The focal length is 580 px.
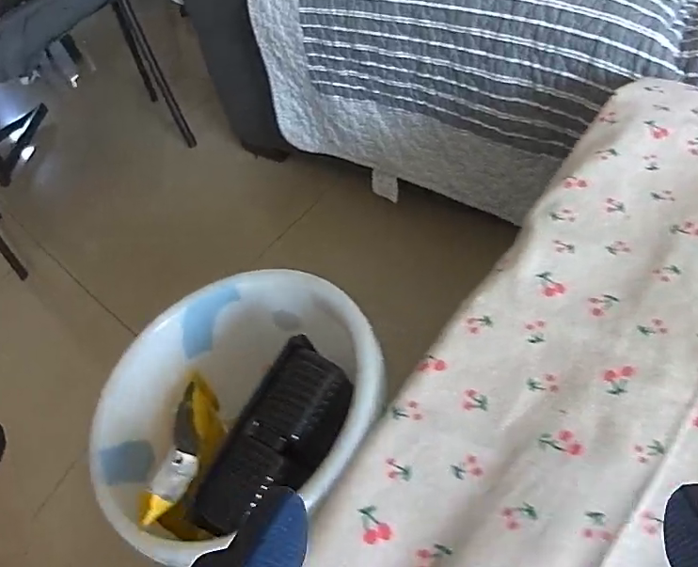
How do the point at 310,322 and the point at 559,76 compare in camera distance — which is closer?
the point at 310,322

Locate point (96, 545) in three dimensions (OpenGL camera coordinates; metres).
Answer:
(-0.331, -0.305, -0.620)

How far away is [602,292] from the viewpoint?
0.273m

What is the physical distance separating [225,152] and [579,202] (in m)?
0.890

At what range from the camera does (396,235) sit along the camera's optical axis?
2.645ft

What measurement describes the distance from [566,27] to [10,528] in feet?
2.944

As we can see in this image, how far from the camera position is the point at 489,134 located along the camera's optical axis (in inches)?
22.51

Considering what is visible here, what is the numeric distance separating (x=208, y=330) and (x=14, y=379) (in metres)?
0.687

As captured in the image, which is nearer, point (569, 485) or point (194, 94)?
point (569, 485)

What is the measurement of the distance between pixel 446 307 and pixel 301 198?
34.0 centimetres

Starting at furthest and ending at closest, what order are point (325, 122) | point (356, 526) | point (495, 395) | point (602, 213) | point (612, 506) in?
point (325, 122)
point (602, 213)
point (495, 395)
point (356, 526)
point (612, 506)

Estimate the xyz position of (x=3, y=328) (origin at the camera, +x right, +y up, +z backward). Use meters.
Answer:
(-0.669, -0.064, -0.964)

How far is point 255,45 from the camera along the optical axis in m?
0.781

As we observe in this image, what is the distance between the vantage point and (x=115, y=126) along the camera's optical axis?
1379 millimetres

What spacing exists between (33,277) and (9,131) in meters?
0.863

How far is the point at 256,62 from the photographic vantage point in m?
0.812

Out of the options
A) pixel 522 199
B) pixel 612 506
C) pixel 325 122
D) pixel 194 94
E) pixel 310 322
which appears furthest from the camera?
pixel 194 94

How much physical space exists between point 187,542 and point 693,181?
13.75 inches

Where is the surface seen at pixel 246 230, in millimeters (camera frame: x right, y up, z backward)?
(-164, 84, -913)

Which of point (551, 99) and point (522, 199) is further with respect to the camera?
point (522, 199)

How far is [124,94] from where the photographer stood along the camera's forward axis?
4.993ft

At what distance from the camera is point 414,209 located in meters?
0.832

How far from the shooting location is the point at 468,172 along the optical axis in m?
0.637
